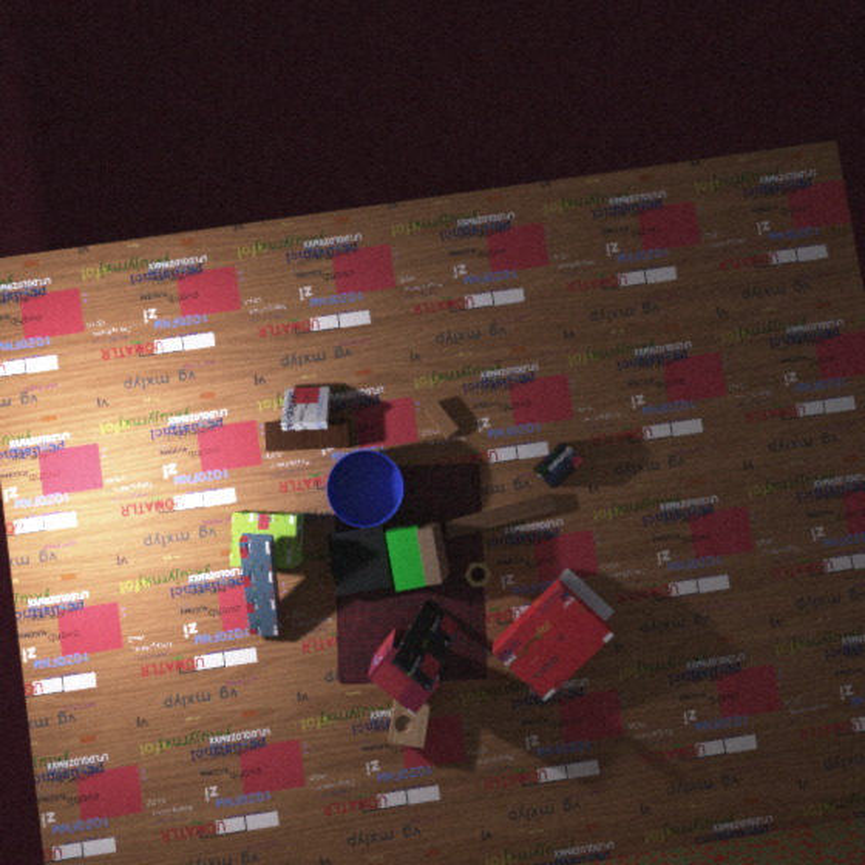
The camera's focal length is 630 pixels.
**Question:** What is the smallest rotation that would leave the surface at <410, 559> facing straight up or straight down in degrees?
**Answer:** 0 degrees

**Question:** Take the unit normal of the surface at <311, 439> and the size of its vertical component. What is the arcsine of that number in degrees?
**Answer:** 90 degrees

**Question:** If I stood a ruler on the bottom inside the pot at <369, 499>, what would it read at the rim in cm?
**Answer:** 5.8 centimetres

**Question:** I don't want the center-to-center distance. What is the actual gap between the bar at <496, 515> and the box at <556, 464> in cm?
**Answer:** 1.1 centimetres

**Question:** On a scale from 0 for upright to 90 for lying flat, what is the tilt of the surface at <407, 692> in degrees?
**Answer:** 90 degrees

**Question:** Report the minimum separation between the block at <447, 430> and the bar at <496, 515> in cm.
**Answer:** 13.4 centimetres

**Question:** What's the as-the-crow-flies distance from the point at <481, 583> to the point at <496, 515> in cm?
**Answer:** 11.5 centimetres

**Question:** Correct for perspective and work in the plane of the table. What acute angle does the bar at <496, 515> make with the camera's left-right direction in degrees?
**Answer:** 14 degrees

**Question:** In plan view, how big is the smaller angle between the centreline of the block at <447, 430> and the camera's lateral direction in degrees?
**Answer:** 51 degrees

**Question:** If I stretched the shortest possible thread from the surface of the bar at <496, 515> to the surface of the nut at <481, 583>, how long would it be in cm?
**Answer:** 4.9 centimetres

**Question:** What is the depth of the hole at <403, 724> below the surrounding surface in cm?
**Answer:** 0.9 centimetres

